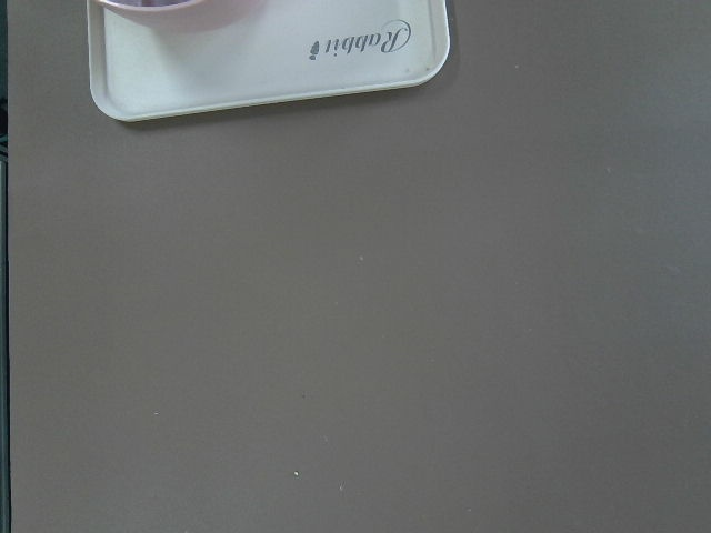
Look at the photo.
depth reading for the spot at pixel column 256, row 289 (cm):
42.7
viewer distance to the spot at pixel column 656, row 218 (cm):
40.6
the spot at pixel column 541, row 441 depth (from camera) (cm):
40.0
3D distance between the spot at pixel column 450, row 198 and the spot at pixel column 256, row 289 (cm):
17.6
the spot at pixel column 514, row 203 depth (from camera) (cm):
41.5
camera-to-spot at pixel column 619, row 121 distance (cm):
41.4
